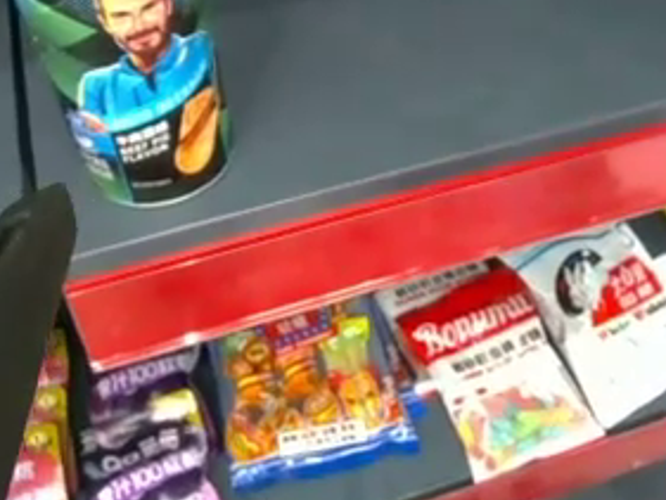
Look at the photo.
Query: Determine whether the spot at pixel (x=252, y=430) is located at a distance greater than 100 cm from the camera.
A: Yes
B: No
Result: B
Query: Determine whether the spot at pixel (x=95, y=169) is located at a distance greater than 20 cm from the camera.
A: No
B: Yes
Result: B
Query: Determine whether the spot at pixel (x=570, y=129) is located at a distance greater than 81 cm from the camera.
A: Yes
B: No
Result: B
Query: Determine whether the spot at pixel (x=517, y=65) is located at a distance greater than 50 cm from the camera.
A: Yes
B: No
Result: B
